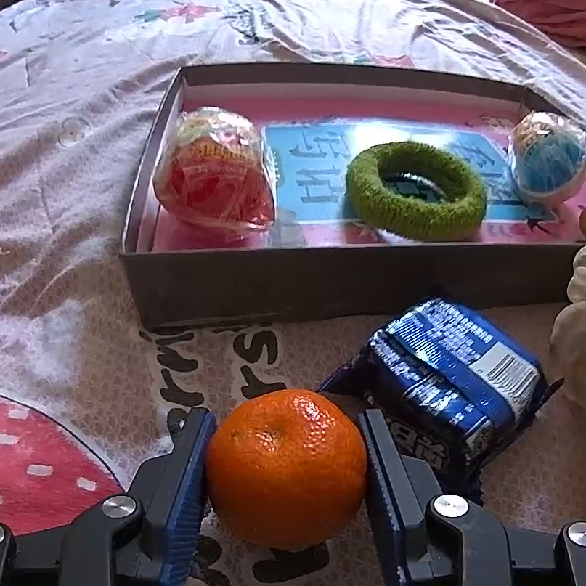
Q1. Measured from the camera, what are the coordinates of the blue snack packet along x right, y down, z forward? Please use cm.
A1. [4.8, 2.4, 12.3]

